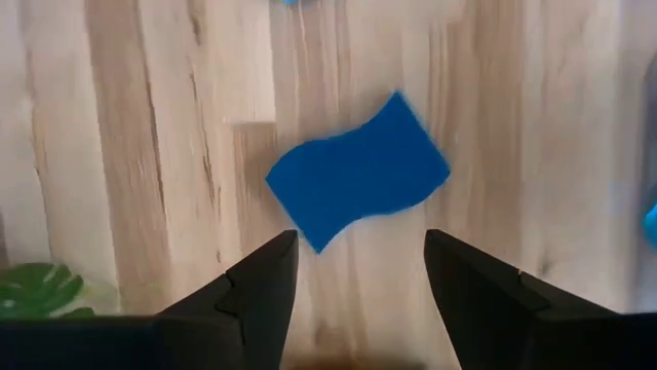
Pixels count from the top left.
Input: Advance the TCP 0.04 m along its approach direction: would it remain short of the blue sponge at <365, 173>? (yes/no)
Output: yes
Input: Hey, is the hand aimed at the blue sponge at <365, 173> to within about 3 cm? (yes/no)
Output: yes
